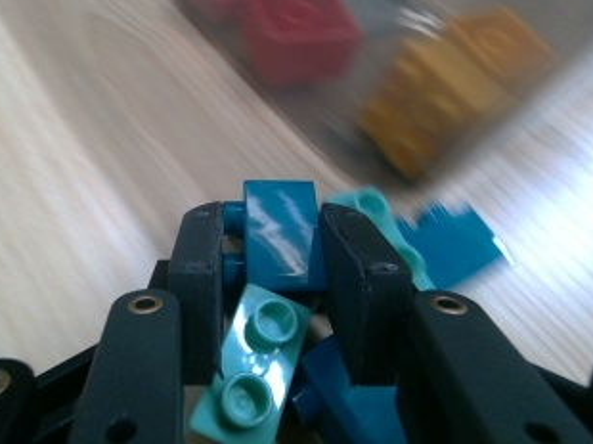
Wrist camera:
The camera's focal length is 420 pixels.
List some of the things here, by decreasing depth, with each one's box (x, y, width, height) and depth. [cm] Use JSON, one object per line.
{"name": "yellow toy brick", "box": [360, 40, 151, 140], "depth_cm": 11.9}
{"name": "teal toy brick", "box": [189, 283, 121, 161], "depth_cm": 9.0}

